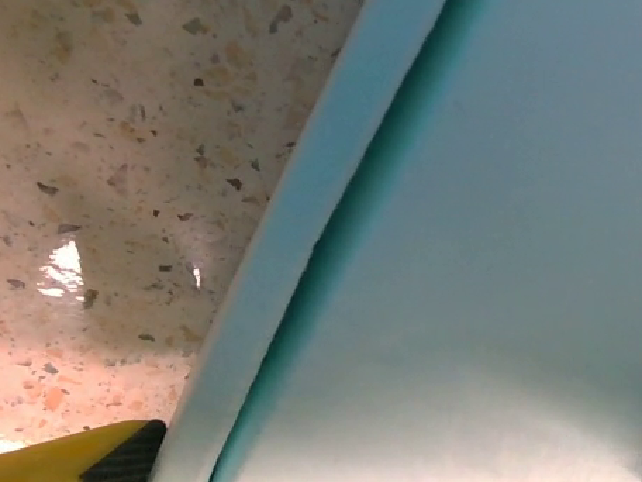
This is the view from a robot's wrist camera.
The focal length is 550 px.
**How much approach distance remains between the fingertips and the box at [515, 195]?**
~8 millimetres

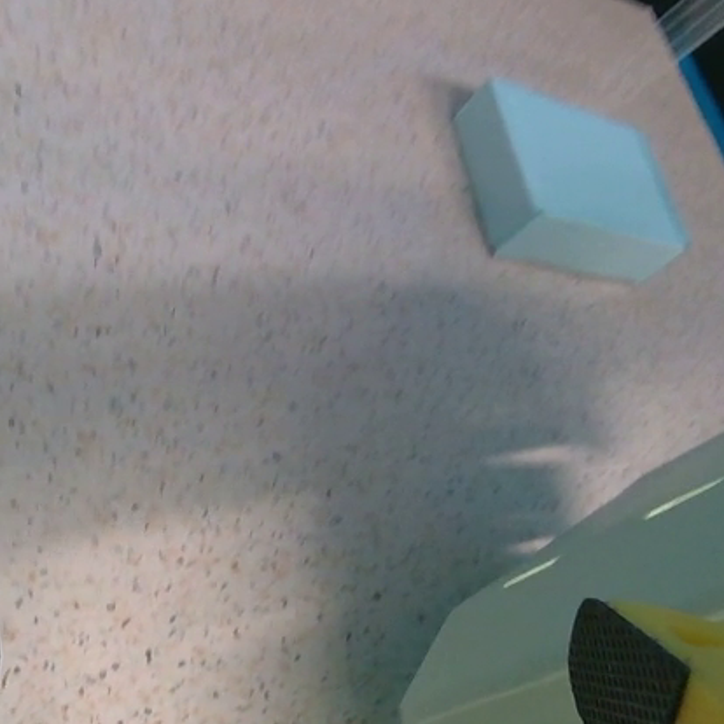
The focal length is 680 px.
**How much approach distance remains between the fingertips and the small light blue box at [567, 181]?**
~367 millimetres

